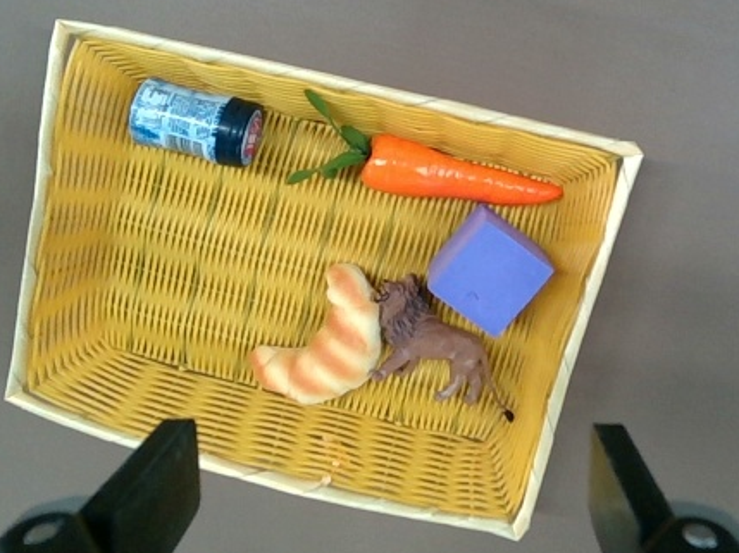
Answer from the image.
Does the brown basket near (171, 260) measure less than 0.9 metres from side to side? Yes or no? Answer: yes
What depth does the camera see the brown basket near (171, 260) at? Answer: 0.512 metres
